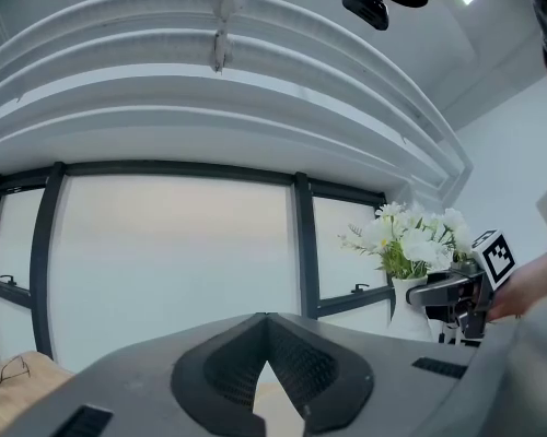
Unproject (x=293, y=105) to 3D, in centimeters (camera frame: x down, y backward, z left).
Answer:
(-62.1, -82.4, -11.6)

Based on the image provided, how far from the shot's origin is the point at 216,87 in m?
0.677

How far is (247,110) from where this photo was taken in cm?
80.3

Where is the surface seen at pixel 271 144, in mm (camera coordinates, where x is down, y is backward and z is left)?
(-383, -829, 5)

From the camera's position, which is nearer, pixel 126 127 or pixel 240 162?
pixel 126 127

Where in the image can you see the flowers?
[414, 241]

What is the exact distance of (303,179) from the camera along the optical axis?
1113 millimetres

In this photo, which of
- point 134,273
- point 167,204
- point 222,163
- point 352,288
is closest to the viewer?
point 134,273

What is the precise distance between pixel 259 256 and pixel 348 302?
2.243 feet

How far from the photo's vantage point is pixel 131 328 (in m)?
0.558

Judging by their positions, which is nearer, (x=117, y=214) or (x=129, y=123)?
(x=129, y=123)

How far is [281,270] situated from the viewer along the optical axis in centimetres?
94.7

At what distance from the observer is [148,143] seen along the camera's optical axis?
2.211 feet

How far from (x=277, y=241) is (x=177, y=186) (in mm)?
677

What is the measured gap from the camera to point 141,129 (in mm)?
581

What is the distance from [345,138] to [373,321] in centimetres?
138.1

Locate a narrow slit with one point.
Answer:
(276,418)

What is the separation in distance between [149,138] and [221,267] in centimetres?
75.3

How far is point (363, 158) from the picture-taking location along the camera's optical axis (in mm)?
1013
